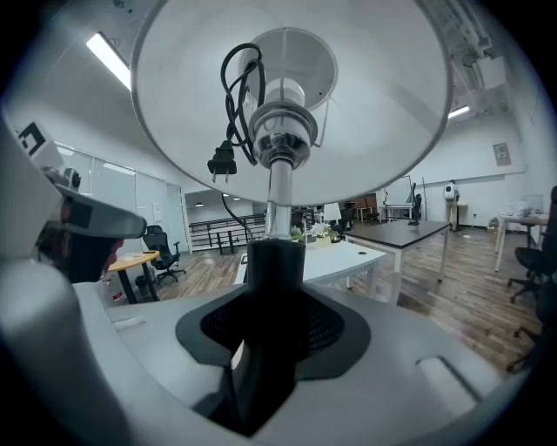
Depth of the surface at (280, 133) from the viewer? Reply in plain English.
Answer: From the lens, the surface at (280, 133) is about 0.089 m away.
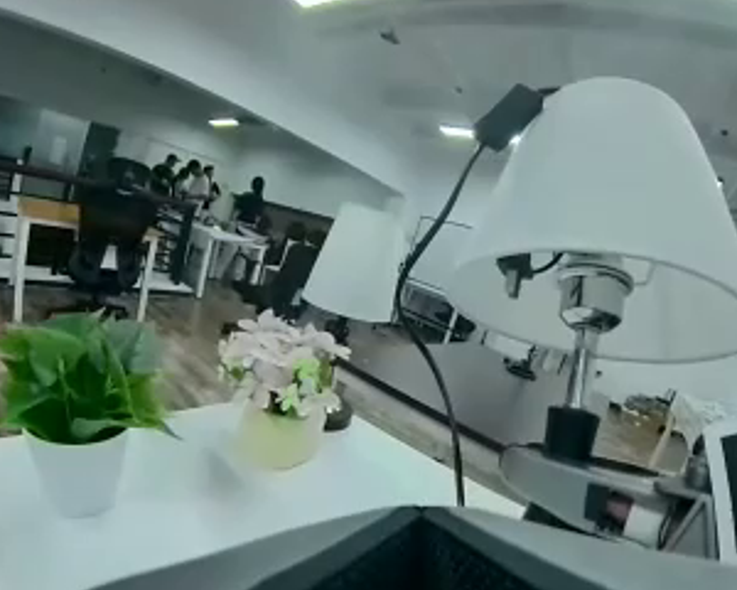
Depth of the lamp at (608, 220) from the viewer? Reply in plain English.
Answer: From the lens, the lamp at (608, 220) is about 0.147 m away.
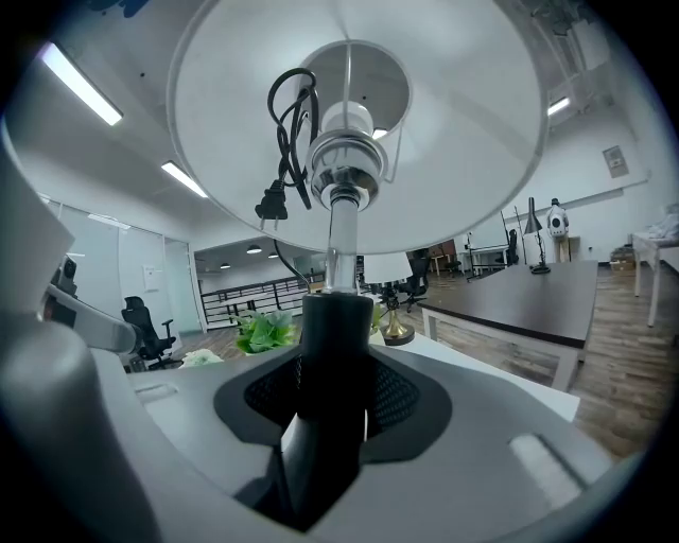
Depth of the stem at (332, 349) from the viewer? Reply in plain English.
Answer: From the lens, the stem at (332, 349) is about 0.076 m away.
